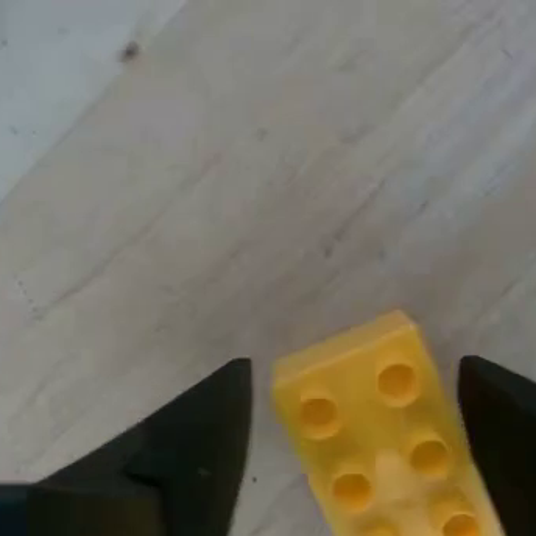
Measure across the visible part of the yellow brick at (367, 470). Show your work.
Actual size ~ 3.2 cm
Edge pixels: (314, 493), (463, 430)
Size in the image = sqrt((463 - 314)**2 + (493 - 430)**2) = 162 px
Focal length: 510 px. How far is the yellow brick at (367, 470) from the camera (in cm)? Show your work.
Depth = focal length * actual size / size in the image = 510 * 3.2 / 162 = 10.1 cm
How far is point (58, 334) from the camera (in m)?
0.118
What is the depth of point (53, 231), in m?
0.114
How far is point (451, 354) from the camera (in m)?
0.116
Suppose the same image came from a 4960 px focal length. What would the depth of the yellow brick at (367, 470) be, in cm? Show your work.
Depth = focal length * actual size / size in the image = 4960 * 3.2 / 162 = 98.0 cm
